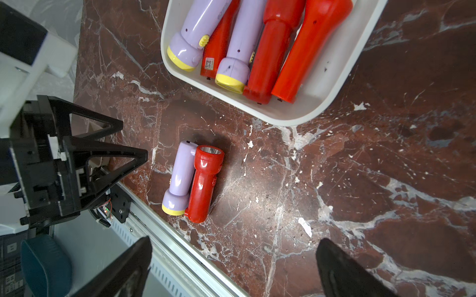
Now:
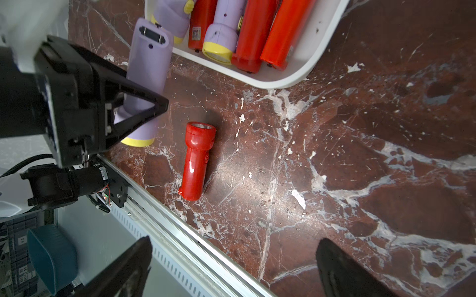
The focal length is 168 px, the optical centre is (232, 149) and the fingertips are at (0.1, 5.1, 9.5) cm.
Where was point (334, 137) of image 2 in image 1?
[341, 170]
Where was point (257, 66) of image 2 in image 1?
[267, 98]
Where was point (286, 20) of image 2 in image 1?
[298, 60]
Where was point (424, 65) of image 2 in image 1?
[426, 110]
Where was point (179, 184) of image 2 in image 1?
[184, 204]
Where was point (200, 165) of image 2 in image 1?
[208, 188]
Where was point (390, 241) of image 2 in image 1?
[396, 275]
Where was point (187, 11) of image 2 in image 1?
[202, 44]
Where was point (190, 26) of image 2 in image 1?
[203, 57]
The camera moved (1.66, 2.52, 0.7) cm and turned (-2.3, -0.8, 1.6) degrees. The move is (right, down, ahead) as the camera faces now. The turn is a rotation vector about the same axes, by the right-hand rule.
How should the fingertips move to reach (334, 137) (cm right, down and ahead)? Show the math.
Match in image 1: (341, 170)
Lens distortion: small, but non-square pixels can throw off triangulation
Depth ≈ 20.1 cm
Right of the camera ≈ 12.3 cm
Down from the camera ≈ -1.3 cm
Offset = (right, down, depth) − fingertips = (12.3, -1.3, 20.1) − (0.1, 5.1, 9.5) = (12.2, -6.4, 10.6) cm
Between the fingers? no
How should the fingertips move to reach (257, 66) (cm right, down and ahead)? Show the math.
Match in image 1: (267, 98)
Lens distortion: small, but non-square pixels can throw off triangulation
Depth ≈ 21.1 cm
Right of the camera ≈ 3.2 cm
Down from the camera ≈ -9.7 cm
Offset = (right, down, depth) − fingertips = (3.2, -9.7, 21.1) − (0.1, 5.1, 9.5) = (3.1, -14.8, 11.6) cm
Between the fingers? no
